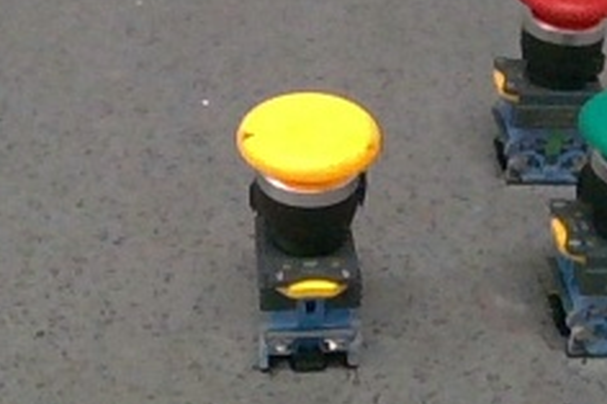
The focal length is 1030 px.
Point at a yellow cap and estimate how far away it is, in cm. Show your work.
Pixel: (307, 142)
Opposite edges: (237, 141), (379, 141)
Span in the image = 379 − 237 = 142 px
Real span ≈ 3.8 cm
Distance from the camera = focal length × real span / span in the image = 1030 × 3.8 / 142 = 27.6 cm
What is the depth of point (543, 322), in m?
0.321
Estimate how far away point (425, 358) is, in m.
0.307
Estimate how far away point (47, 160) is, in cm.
39.5
